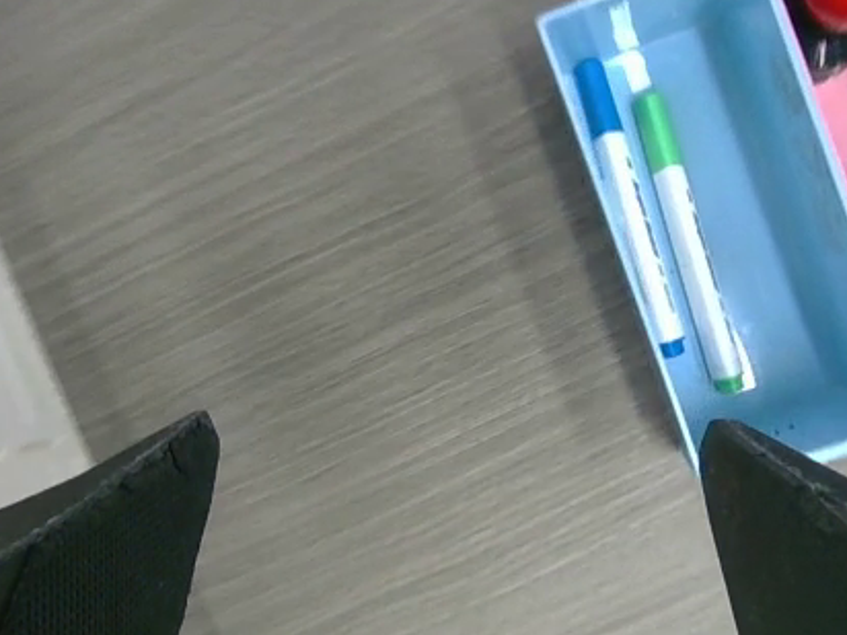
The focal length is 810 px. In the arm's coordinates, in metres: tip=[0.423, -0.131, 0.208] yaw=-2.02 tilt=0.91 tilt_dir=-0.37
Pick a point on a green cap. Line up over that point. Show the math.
Green cap: pixel (650, 105)
Where the gripper would land: (514, 391)
Gap right in the picture ≈ 0.054 m
Gap up in the picture ≈ 0.115 m
Picture right, in the arm's axes = (cos(yaw), sin(yaw)) = (cos(-2.02), sin(-2.02)) = (-0.434, -0.901)
Picture up, in the arm's axes = (-sin(yaw), cos(yaw)) = (0.901, -0.434)
Move = gap right × picture right + gap up × picture up = 0.054 × (-0.434, -0.901) + 0.115 × (0.901, -0.434) = (0.080, -0.099) m
Target = tip + move = (0.423, -0.131) + (0.080, -0.099) = (0.503, -0.230) m
Length of the move = √(0.080² + (-0.099)²) = 0.127 m
Lined up before moving (within 0.02 m)? 0.127 ≥ 0.02, so no
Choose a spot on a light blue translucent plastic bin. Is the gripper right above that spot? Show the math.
Light blue translucent plastic bin: pixel (837, 393)
Where the gripper would land: (514, 391)
Gap right in the picture ≈ 0.126 m
Gap up in the picture ≈ 0.001 m
Picture right, in the arm's axes = (cos(yaw), sin(yaw)) = (cos(-2.02), sin(-2.02)) = (-0.434, -0.901)
Picture up, in the arm's axes = (-sin(yaw), cos(yaw)) = (0.901, -0.434)
Move = gap right × picture right + gap up × picture up = 0.126 × (-0.434, -0.901) + 0.001 × (0.901, -0.434) = (-0.054, -0.114) m
Target = tip + move = (0.423, -0.131) + (-0.054, -0.114) = (0.369, -0.245) m
Length of the move = √((-0.054)² + (-0.114)²) = 0.126 m
Lined up (within 0.02 m)? 0.126 ≥ 0.02, so no
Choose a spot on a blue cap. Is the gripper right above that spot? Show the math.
Blue cap: pixel (591, 75)
Where the gripper would land: (514, 391)
Gap right in the picture ≈ 0.031 m
Gap up in the picture ≈ 0.127 m
Picture right, in the arm's axes = (cos(yaw), sin(yaw)) = (cos(-2.02), sin(-2.02)) = (-0.434, -0.901)
Picture up, in the arm's axes = (-sin(yaw), cos(yaw)) = (0.901, -0.434)
Move = gap right × picture right + gap up × picture up = 0.031 × (-0.434, -0.901) + 0.127 × (0.901, -0.434) = (0.101, -0.083) m
Target = tip + move = (0.423, -0.131) + (0.101, -0.083) = (0.524, -0.214) m
Length of the move = √(0.101² + (-0.083)²) = 0.131 m
Lined up (within 0.02 m)? 0.131 ≥ 0.02, so no
